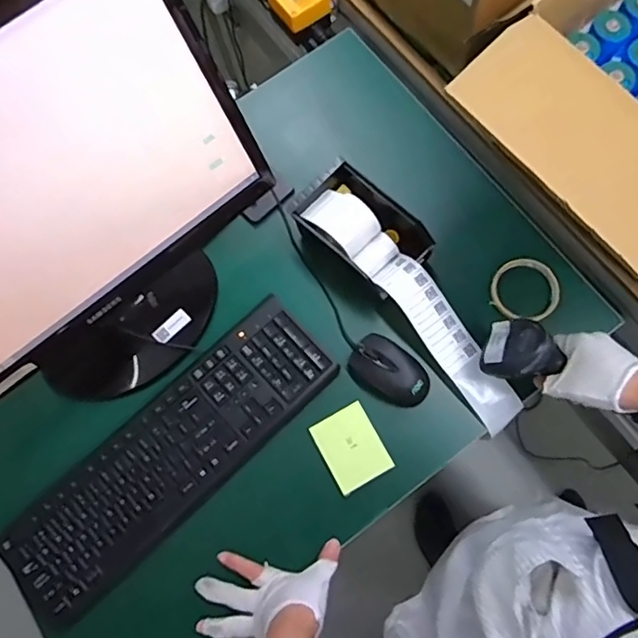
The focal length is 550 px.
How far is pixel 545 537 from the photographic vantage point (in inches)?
20.93

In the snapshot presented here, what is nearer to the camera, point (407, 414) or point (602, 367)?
point (602, 367)

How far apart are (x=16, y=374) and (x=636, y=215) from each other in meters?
0.69

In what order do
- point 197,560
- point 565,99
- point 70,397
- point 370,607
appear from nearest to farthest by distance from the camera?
point 565,99, point 197,560, point 70,397, point 370,607

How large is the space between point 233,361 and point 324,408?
133 mm

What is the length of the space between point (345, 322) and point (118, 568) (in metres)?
0.41

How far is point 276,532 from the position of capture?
68.2 centimetres

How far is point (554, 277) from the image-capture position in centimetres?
73.0

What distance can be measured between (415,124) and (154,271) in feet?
1.45

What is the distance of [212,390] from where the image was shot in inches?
28.06

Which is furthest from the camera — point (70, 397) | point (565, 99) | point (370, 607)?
point (370, 607)

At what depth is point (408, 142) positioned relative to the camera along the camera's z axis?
2.705ft

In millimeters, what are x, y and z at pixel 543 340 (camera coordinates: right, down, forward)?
(249, 24, 604)

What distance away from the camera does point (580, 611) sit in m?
0.44

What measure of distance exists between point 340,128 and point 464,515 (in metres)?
1.02

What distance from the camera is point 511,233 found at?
77.1 centimetres

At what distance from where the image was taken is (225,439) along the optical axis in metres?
0.70

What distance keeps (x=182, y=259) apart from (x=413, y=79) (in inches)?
17.15

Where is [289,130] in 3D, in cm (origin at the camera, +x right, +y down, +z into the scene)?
(-4.7, -30.3, 88.2)

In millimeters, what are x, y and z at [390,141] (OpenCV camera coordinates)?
(109, -273, 836)

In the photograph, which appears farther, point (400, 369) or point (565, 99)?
point (400, 369)

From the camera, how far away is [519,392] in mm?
699
